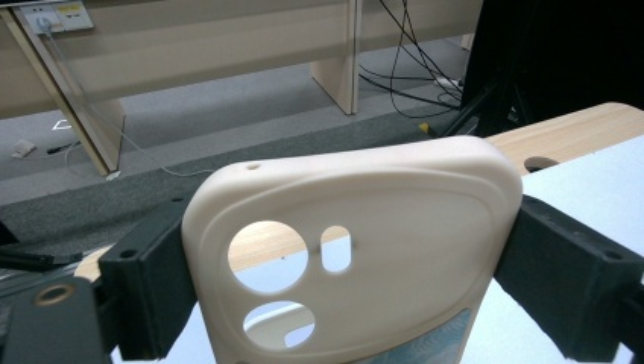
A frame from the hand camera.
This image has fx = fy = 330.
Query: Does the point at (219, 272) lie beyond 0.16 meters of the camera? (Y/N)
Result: N.
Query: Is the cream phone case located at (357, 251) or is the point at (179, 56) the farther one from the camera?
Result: point at (179, 56)
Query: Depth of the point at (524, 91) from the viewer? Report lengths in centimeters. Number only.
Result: 129.5
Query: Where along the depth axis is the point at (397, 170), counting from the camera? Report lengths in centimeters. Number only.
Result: 7.2
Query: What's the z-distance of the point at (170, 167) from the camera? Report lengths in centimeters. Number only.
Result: 150.0
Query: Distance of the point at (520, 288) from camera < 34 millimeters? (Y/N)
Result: N.
